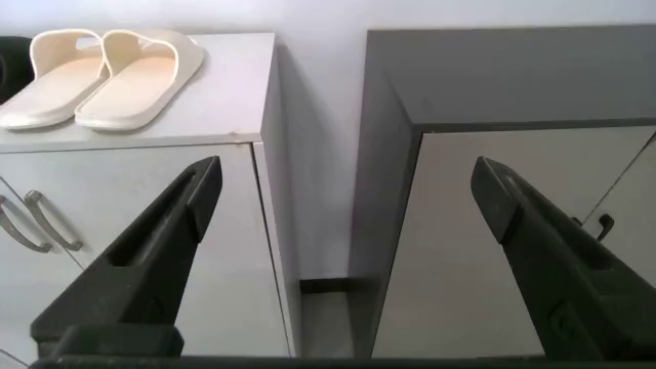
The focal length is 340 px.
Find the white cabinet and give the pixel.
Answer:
(231, 205)

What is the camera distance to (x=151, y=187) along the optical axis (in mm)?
370

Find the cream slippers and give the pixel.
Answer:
[98, 65]

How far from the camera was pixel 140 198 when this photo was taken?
38.0cm
